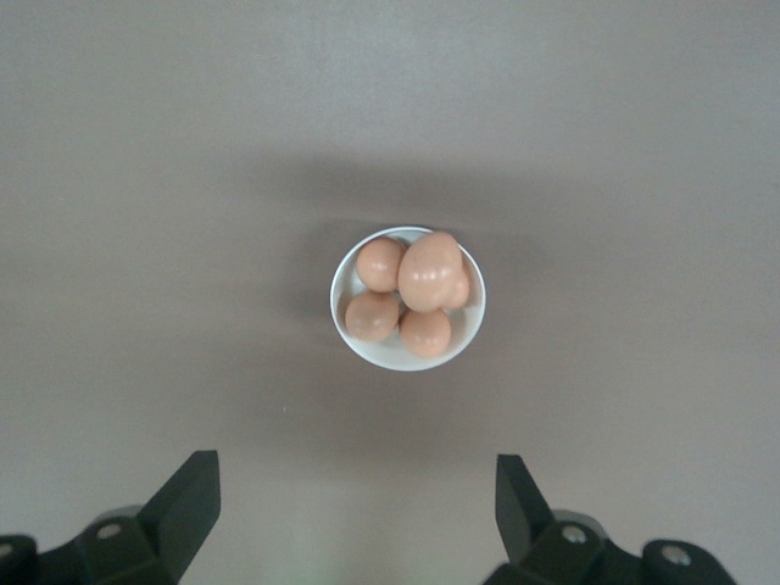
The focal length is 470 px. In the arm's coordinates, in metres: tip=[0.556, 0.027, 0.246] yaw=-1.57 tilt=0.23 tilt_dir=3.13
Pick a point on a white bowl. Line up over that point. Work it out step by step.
White bowl: at (388, 354)
Spot straight below the gripper: (376, 283)
Error right in the picture ≈ 0.008 m
Error up in the picture ≈ -0.064 m
Picture right, in the arm's axes = (cos(yaw), sin(yaw)) = (cos(-1.57), sin(-1.57)) = (0.001, -1.000)
Picture up, in the arm's axes = (-sin(yaw), cos(yaw)) = (1.000, 0.001)
Move = error right × picture right + error up × picture up = 0.008 × (0.001, -1.000) + (-0.064) × (1.000, 0.001) = (-0.064, -0.008) m
Target = tip + move = (0.556, 0.027) + (-0.064, -0.008) = (0.492, 0.019) m
Length of the move = √((-0.064)² + (-0.008)²) = 0.064 m
Lined up already (within 0.02 m)? 0.064 ≥ 0.02, so no
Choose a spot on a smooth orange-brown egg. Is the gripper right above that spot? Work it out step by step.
Smooth orange-brown egg: at (372, 311)
Spot straight below the gripper: (376, 283)
Error right in the picture ≈ -0.004 m
Error up in the picture ≈ -0.023 m
Picture right, in the arm's axes = (cos(yaw), sin(yaw)) = (cos(-1.57), sin(-1.57)) = (0.001, -1.000)
Picture up, in the arm's axes = (-sin(yaw), cos(yaw)) = (1.000, 0.001)
Move = error right × picture right + error up × picture up = -0.004 × (0.001, -1.000) + (-0.023) × (1.000, 0.001) = (-0.023, 0.004) m
Target = tip + move = (0.556, 0.027) + (-0.023, 0.004) = (0.533, 0.031) m
Length of the move = √((-0.023)² + 0.004²) = 0.023 m
Lined up (within 0.02 m)? 0.023 ≥ 0.02, so no
